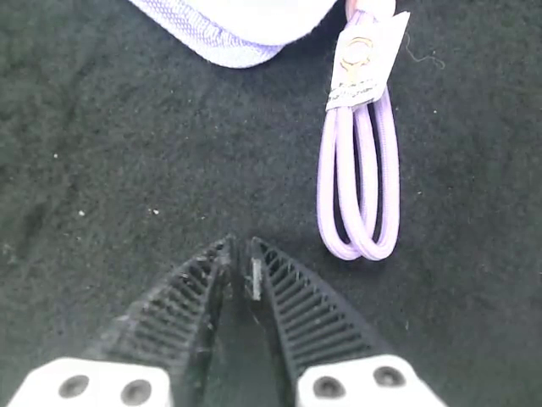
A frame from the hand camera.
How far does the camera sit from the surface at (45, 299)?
13.8 centimetres

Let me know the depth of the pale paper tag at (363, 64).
14.3 centimetres

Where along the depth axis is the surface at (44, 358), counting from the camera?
13.7 centimetres

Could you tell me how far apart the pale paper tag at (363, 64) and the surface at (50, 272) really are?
13.7 centimetres

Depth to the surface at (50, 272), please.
13.9 centimetres

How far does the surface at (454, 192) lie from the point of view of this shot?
16.1 centimetres

